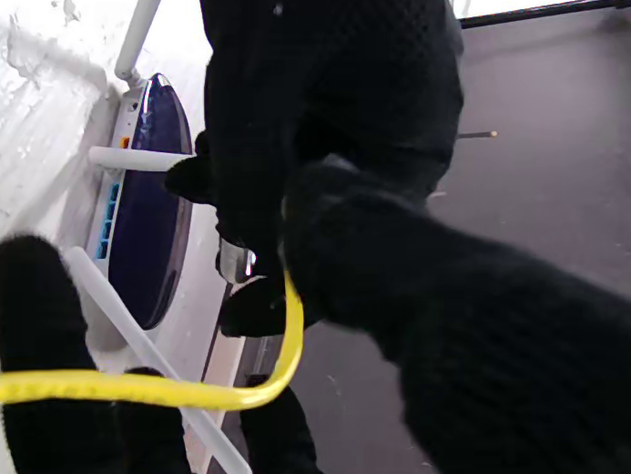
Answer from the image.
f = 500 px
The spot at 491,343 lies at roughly 6.0 cm from the camera.
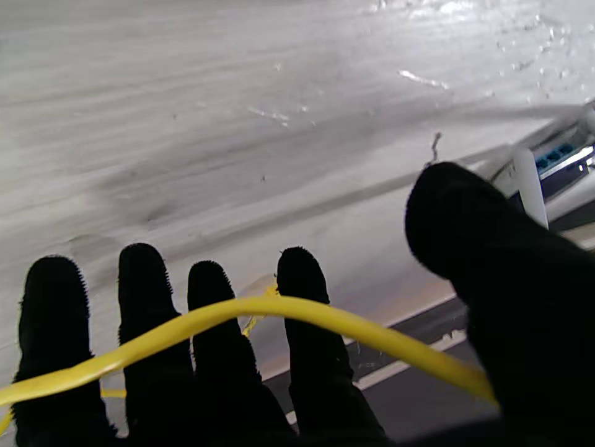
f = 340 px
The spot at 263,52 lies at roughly 11.8 cm from the camera.
